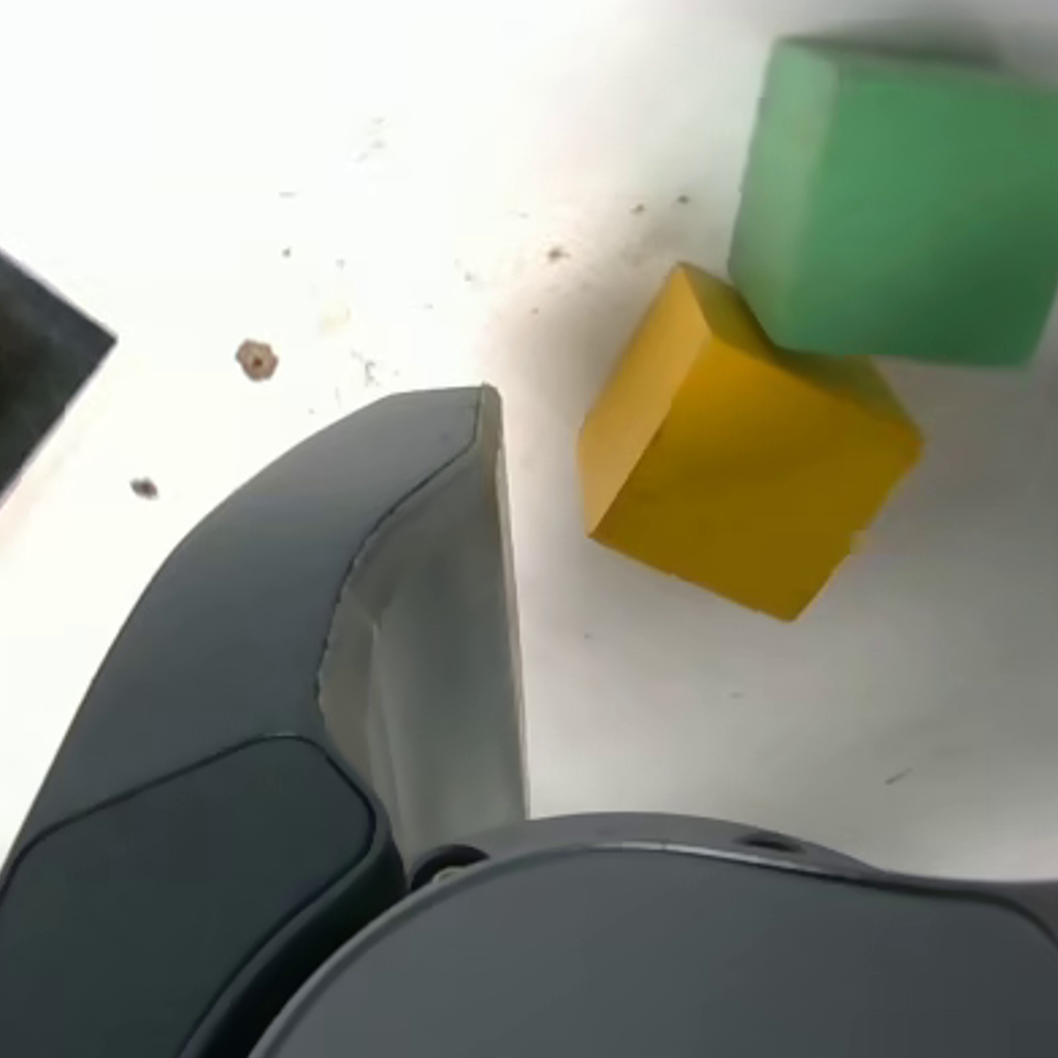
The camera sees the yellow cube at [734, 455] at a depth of 17 centimeters.
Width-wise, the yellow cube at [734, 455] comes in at 5 centimeters.
